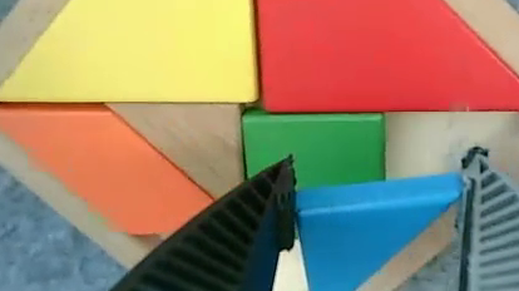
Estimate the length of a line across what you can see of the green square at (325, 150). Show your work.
Actual span ≈ 3.5 cm
Opposite edges: (244, 148), (384, 152)
Apparent span = sqrt((384 - 244)^2 + (152 - 148)^2) = 140 px
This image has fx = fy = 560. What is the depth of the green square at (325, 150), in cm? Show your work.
Distance = focal length * actual span / apparent span = 560 * 3.5 / 140 = 14.0 cm
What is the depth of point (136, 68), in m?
0.140
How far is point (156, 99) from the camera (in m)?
0.142
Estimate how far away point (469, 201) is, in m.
0.110
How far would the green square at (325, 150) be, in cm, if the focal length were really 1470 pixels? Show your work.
Distance = focal length * actual span / apparent span = 1470 * 3.5 / 140 = 36.8 cm
